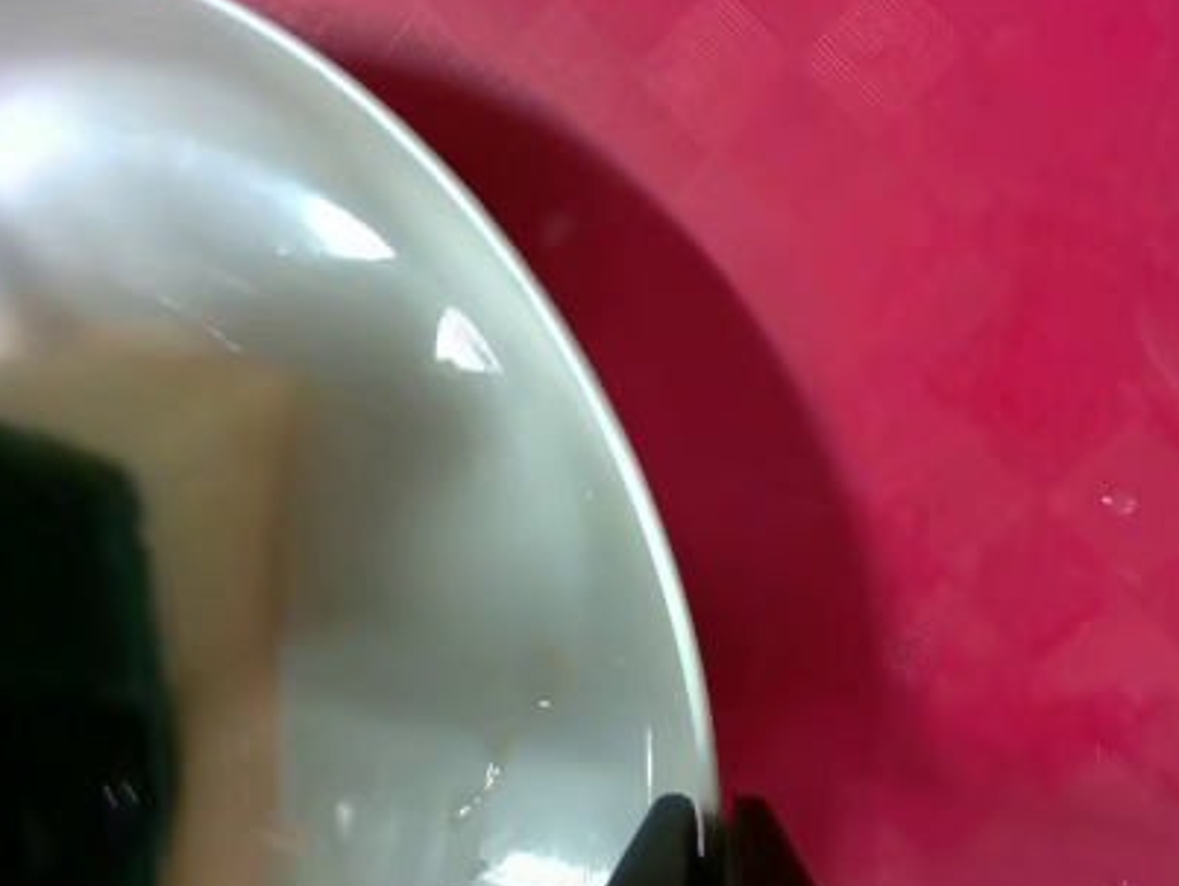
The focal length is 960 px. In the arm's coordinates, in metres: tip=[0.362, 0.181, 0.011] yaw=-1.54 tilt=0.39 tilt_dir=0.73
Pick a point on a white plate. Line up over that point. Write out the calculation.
White plate: at (83, 156)
Spot straight below the gripper: (743, 774)
Gap right in the picture: about -0.085 m
Gap up in the picture: about 0.073 m
Picture right, in the arm's axes = (cos(yaw), sin(yaw)) = (cos(-1.54), sin(-1.54)) = (0.031, -1.000)
Picture up, in the arm's axes = (-sin(yaw), cos(yaw)) = (1.000, 0.031)
Move = gap right * picture right + gap up * picture up = -0.085 * (0.031, -1.000) + 0.073 * (1.000, 0.031) = (0.070, 0.087) m
New position = tip + move = (0.362, 0.181) + (0.070, 0.087) = (0.432, 0.268) m
Length of the move = sqrt(0.070^2 + 0.087^2) = 0.112 m
Lined up before the move (within 0.02 m)? 0.112 >= 0.02, so no
